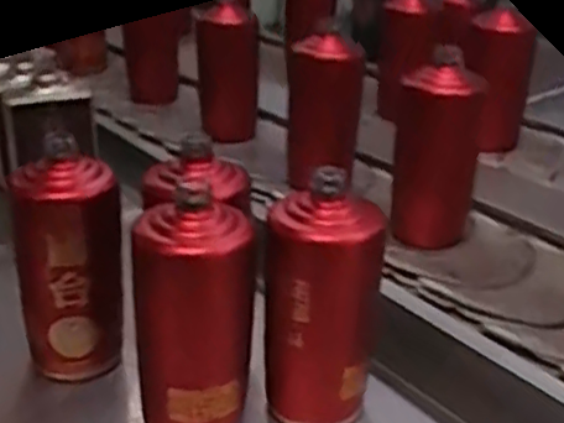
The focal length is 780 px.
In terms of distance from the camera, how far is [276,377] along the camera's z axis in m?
0.575

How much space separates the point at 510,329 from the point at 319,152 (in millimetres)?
325

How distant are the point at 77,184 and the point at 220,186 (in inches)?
4.57

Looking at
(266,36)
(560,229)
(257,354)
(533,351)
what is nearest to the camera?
(257,354)

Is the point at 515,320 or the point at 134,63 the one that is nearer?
the point at 515,320

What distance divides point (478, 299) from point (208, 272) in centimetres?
29.9

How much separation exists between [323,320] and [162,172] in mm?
168

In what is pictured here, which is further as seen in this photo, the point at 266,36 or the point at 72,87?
the point at 266,36

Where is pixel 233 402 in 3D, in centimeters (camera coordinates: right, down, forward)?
(-3.4, 13.4, 54.6)

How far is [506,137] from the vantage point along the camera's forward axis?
1051 mm

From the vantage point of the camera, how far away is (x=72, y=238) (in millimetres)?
590

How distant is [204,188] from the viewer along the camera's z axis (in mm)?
527

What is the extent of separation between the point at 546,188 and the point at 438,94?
242 mm

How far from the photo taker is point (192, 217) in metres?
0.516

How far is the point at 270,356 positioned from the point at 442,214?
0.293 metres

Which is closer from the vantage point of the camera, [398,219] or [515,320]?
[515,320]

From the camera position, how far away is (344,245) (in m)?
0.520

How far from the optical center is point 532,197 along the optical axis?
90.7 cm

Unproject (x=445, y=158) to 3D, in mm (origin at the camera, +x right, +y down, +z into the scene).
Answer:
(162, -52, 781)

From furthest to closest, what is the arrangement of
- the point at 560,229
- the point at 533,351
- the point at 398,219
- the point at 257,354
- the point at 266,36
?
the point at 266,36 > the point at 560,229 > the point at 398,219 > the point at 533,351 > the point at 257,354

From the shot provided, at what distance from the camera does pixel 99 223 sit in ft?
1.960

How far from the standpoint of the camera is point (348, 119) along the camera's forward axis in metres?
0.911

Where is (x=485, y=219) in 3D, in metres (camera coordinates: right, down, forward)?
(0.223, 0.009, 0.867)
